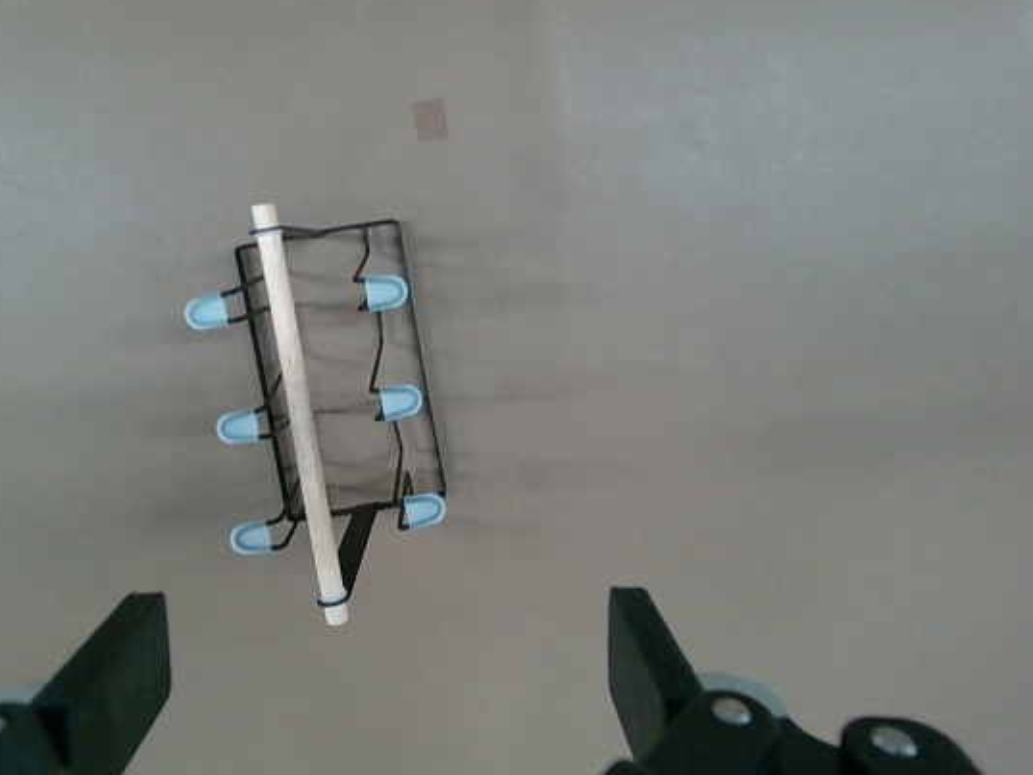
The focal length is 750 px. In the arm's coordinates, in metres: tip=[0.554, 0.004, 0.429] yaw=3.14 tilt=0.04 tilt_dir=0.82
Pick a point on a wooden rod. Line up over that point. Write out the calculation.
Wooden rod: at (293, 410)
Going straight down, the gripper lands at: (441, 336)
Offset right in the picture ≈ -0.081 m
Offset up in the picture ≈ -0.018 m
Picture right, in the arm's axes = (cos(yaw), sin(yaw)) = (cos(3.14), sin(3.14)) = (-1.000, 0.002)
Picture up, in the arm's axes = (-sin(yaw), cos(yaw)) = (-0.002, -1.000)
Move = offset right × picture right + offset up × picture up = -0.081 × (-1.000, 0.002) + (-0.018) × (-0.002, -1.000) = (0.081, 0.018) m
Goal = tip + move = (0.554, 0.004) + (0.081, 0.018) = (0.635, 0.022) m
Distance to move = √(0.081² + 0.018²) = 0.083 m
Already lined up (within 0.02 m)? 0.083 ≥ 0.02, so no
